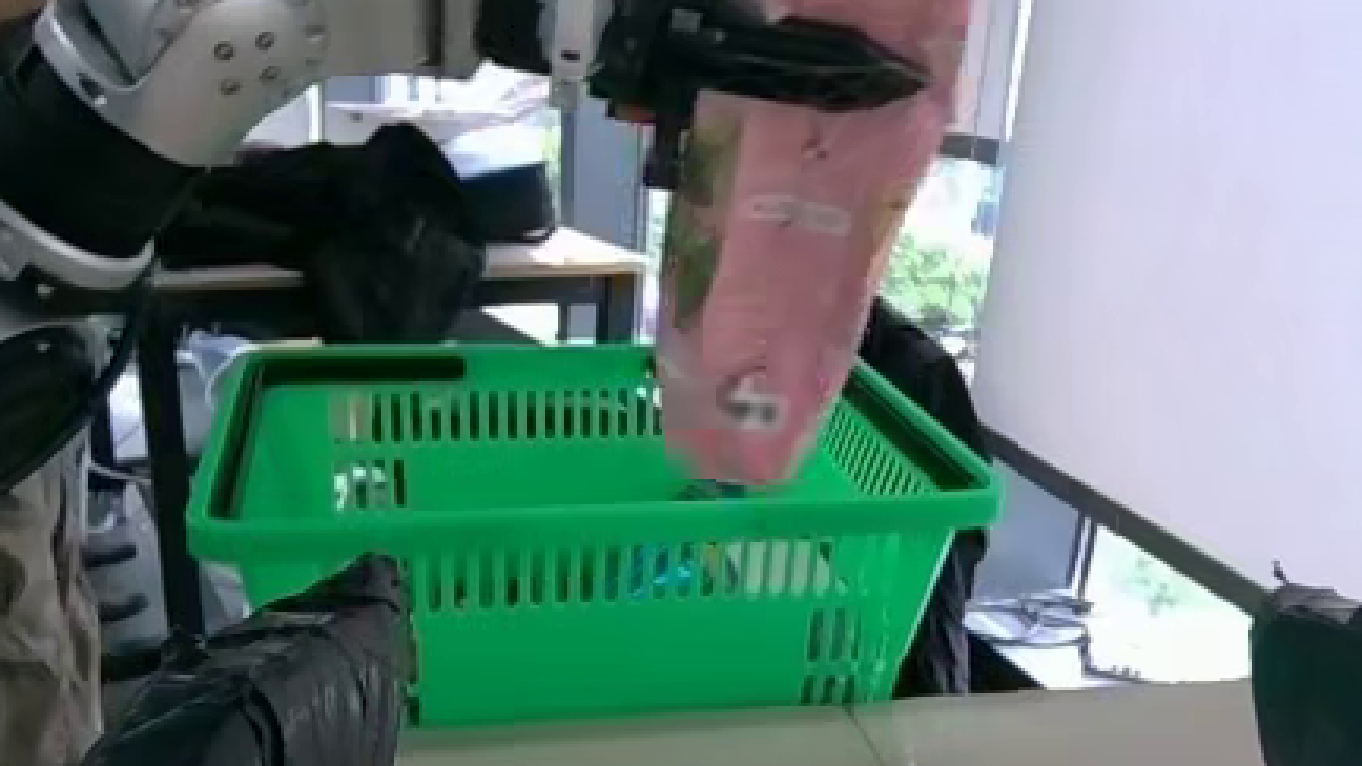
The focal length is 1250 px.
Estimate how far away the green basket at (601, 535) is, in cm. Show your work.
Actual size ≈ 36.4 cm
Opposite edges: (190, 535), (950, 535)
Apparent size = 950 - 190 = 760 px
Depth = focal length * actual size / apparent size = 1250 * 36.4 / 760 = 59.9 cm
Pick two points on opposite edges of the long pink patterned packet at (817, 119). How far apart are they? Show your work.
Actual size ≈ 7.2 cm
Opposite edges: (700, 98), (939, 142)
Apparent size = sqrt((939 - 700)^2 + (142 - 98)^2) = 243 px
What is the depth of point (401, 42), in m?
0.344
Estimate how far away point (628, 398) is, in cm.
81.9
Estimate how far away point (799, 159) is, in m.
0.367
